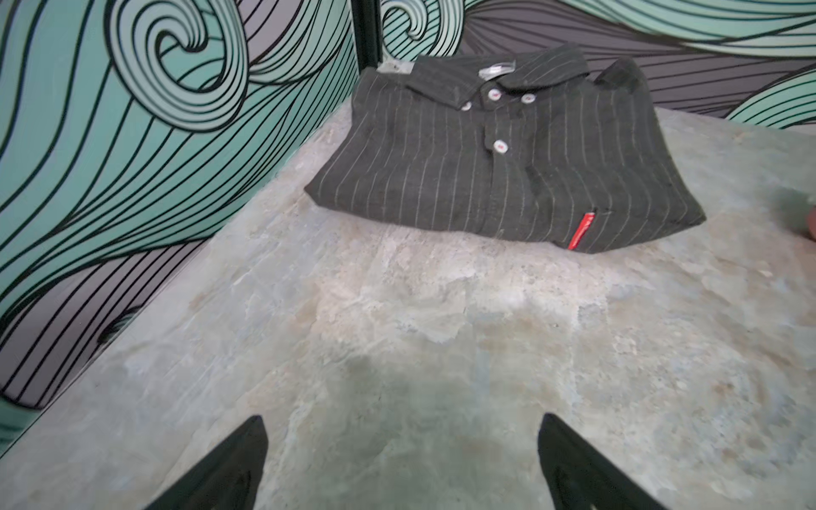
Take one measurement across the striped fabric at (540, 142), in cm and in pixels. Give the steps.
Physical span ~ 25.3 cm
Edge pixels: (352, 115), (672, 162)
Span in pixels = sqrt((672 - 352)**2 + (162 - 115)**2) = 323 px
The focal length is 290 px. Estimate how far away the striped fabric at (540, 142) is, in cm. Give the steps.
Distance = focal length * physical span / span in pixels = 290 * 25.3 / 323 = 22.7 cm
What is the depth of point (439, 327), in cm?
18.3
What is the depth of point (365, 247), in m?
0.221
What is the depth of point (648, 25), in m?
0.307
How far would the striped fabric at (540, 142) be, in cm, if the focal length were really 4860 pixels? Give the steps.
Distance = focal length * physical span / span in pixels = 4860 * 25.3 / 323 = 380.7 cm
